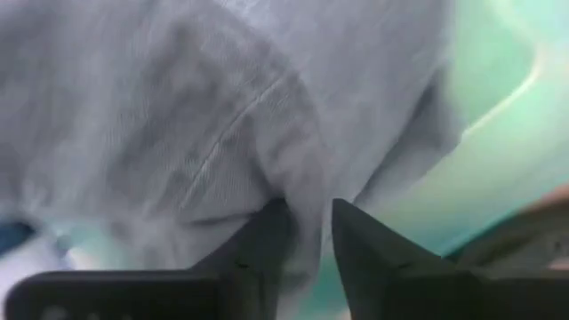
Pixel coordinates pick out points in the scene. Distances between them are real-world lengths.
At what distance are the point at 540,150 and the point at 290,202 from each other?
0.14 metres

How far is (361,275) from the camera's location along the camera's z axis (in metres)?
0.08

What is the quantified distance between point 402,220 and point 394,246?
0.08m

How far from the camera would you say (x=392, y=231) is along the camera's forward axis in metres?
0.08

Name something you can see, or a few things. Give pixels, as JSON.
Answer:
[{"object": "grey hat", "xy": [223, 116]}]

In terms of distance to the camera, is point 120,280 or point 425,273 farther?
point 425,273

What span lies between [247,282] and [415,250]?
0.04 meters

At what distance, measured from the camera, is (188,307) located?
0.04m

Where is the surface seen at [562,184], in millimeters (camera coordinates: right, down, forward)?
(144, 12, 147)

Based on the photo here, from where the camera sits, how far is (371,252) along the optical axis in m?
0.07

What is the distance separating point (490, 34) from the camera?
0.435ft

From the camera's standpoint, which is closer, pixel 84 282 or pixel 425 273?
pixel 84 282

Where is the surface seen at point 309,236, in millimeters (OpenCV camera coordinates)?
(10, 29, 111)

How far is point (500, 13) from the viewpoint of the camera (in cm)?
13.2

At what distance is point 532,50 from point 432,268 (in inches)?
5.33

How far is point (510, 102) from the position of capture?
5.53 inches

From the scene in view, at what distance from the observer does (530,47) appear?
0.435 feet
